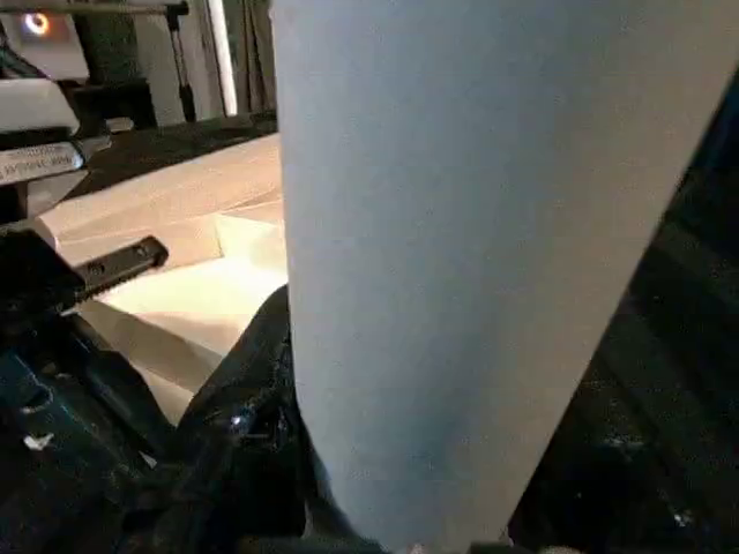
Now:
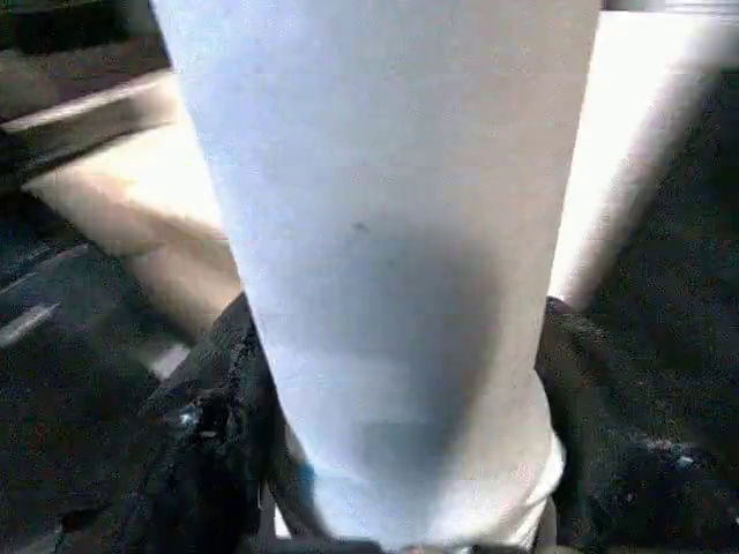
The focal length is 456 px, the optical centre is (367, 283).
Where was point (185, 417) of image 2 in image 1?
on the gripper
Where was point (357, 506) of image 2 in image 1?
out of view
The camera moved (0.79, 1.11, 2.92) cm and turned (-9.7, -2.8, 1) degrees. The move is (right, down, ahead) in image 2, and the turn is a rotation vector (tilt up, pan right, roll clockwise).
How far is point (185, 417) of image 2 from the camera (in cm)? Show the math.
Same point in image 1: it moves with the camera, so can't triangulate
Depth by eye ≈ 6.5 cm
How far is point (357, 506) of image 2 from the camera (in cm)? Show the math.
Same point in image 1: out of view, so can't triangulate
Depth by eye ≈ 7.3 cm
